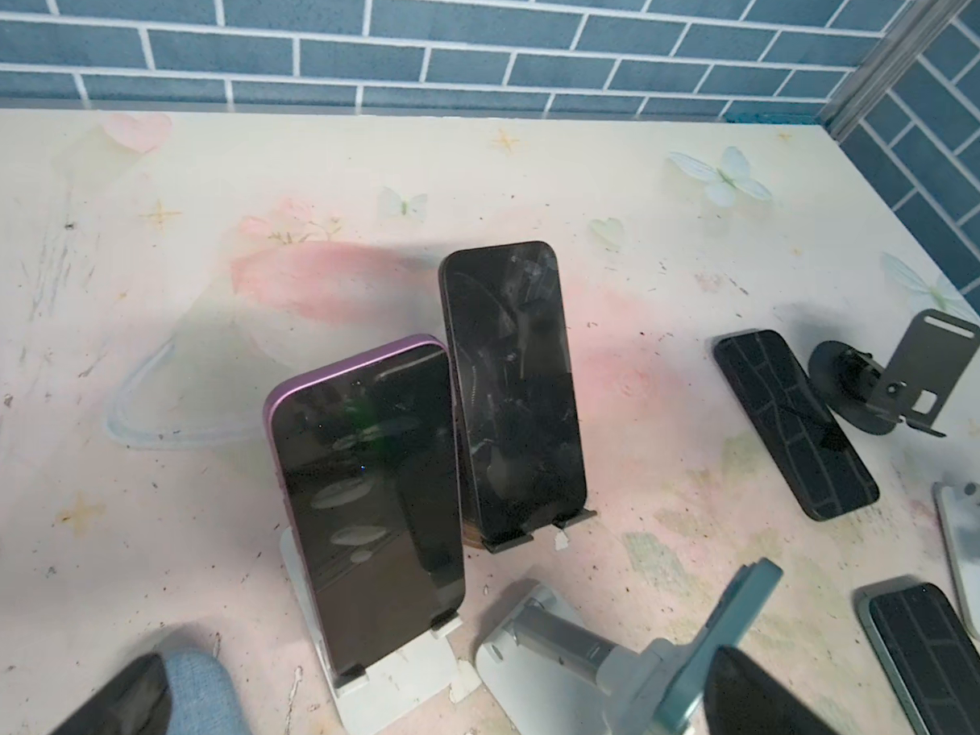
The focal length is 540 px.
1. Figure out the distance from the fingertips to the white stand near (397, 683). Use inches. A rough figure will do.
9
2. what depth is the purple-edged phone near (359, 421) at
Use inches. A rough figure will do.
8
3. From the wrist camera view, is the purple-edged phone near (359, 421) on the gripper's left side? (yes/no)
Yes
